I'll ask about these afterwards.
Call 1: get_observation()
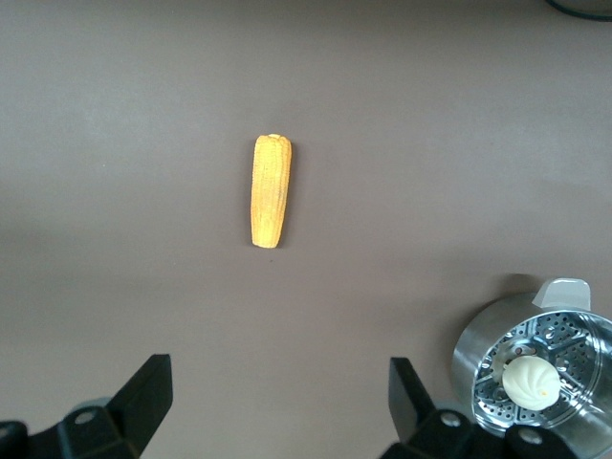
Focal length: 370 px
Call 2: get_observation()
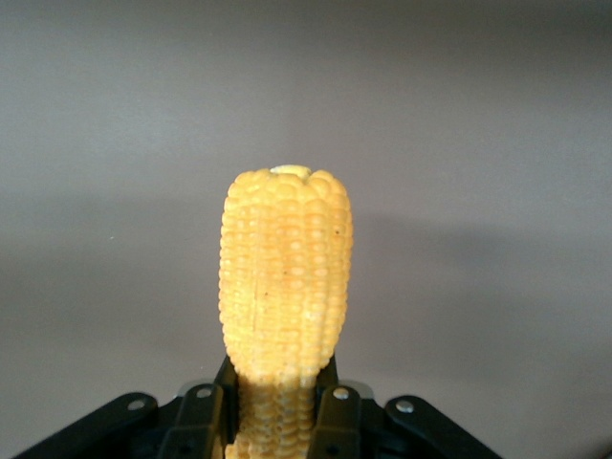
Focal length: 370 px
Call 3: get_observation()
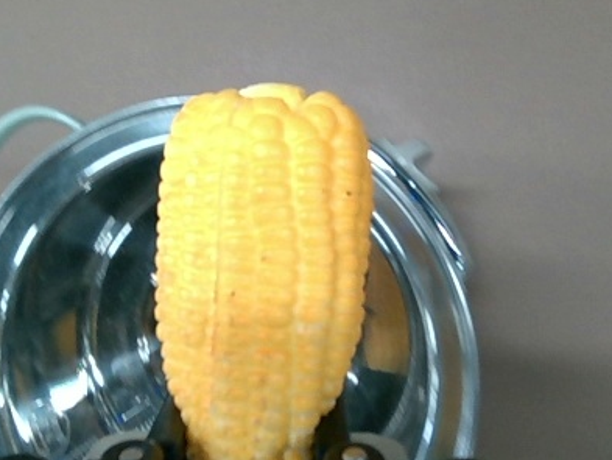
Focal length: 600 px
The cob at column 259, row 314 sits 4.9 in from the camera.
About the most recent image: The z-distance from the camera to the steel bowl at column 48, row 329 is 11.6 in.
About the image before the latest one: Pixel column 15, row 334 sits 16.4 in from the camera.
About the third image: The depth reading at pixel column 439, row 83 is 14.8 in.
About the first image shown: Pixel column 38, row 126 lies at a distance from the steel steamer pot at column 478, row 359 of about 27.6 in.
